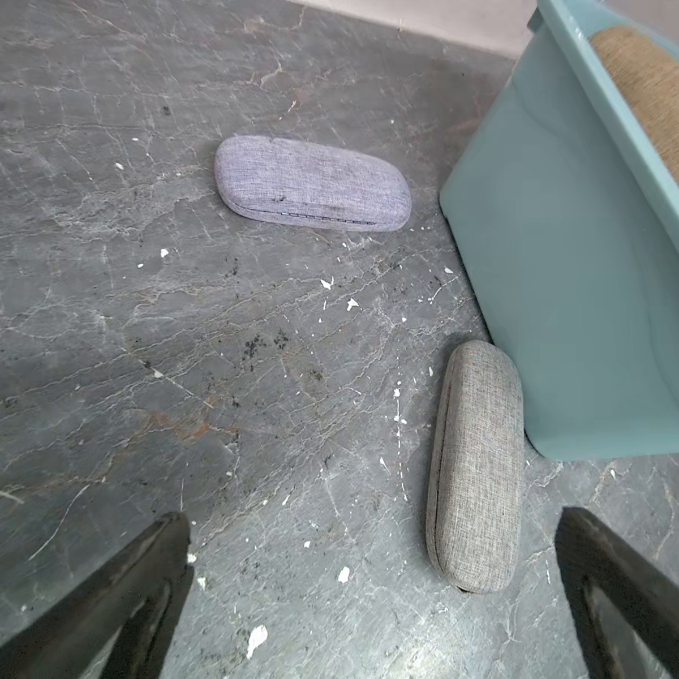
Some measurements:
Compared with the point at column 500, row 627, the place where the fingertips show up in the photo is higher.
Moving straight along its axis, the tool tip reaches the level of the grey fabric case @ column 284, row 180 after 22.5 cm.
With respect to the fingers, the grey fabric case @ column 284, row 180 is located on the left.
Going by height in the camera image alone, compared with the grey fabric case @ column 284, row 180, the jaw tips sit lower.
